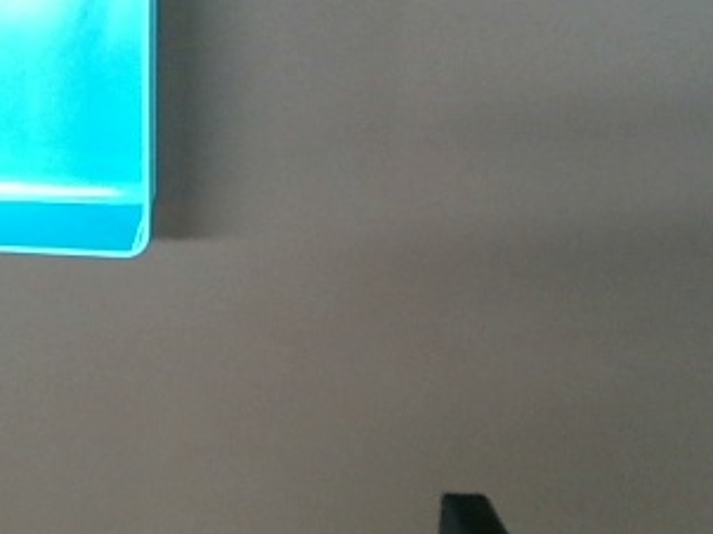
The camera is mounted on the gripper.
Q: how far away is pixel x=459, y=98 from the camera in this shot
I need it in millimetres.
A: 625 mm
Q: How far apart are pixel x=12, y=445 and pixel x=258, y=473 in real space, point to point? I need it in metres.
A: 0.184 m
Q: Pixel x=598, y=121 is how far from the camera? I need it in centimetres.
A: 63.8 cm
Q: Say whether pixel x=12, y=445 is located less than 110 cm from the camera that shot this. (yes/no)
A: yes
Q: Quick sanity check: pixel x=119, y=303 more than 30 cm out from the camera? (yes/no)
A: yes
